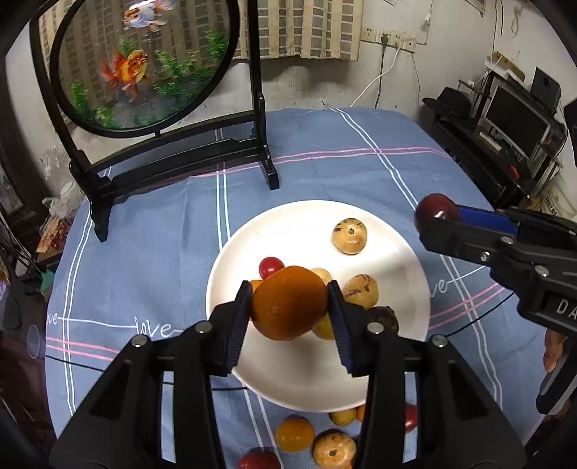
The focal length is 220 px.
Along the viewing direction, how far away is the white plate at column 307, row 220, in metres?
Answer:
0.297
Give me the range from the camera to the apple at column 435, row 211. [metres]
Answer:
0.100
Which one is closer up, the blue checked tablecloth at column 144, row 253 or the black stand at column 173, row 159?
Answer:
blue checked tablecloth
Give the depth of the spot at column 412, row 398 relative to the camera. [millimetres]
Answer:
168
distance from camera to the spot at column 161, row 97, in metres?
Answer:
0.246
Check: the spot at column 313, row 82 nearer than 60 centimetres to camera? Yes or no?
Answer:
no
